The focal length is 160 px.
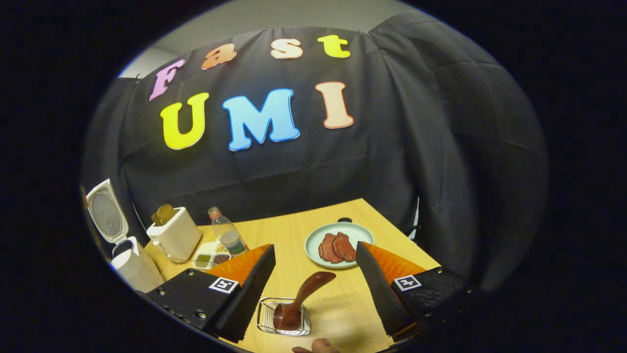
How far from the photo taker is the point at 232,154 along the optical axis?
0.68 metres

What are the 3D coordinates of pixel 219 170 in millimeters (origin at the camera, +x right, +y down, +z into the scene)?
(-477, -54, 685)

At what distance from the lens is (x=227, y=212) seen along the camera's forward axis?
0.74m

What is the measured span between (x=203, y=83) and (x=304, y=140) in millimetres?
727

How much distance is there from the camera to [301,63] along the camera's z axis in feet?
2.10

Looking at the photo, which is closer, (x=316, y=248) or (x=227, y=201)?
(x=316, y=248)

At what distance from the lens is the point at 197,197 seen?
67.7 centimetres

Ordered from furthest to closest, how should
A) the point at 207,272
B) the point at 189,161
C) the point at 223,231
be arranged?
1. the point at 189,161
2. the point at 223,231
3. the point at 207,272

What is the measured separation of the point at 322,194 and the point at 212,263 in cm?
62.2

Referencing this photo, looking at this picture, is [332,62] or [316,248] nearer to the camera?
[316,248]

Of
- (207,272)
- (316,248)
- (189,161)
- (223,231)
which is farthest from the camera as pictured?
(189,161)

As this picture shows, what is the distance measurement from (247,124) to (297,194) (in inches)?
18.52

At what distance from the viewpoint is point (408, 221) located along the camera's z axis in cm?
96.6

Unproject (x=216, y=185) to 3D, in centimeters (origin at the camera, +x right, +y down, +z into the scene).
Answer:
(-50.6, 2.7, 69.4)

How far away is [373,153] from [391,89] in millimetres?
500

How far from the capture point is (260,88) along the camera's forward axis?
639 mm

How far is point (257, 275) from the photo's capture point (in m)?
0.09

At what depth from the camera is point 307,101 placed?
0.70m

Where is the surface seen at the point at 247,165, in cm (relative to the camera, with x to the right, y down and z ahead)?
(-32.6, -7.9, 71.1)

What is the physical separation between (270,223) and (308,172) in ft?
1.09

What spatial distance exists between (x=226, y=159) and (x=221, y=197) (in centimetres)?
22.7

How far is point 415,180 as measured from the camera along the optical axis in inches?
31.58

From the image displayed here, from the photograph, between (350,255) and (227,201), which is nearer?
(350,255)
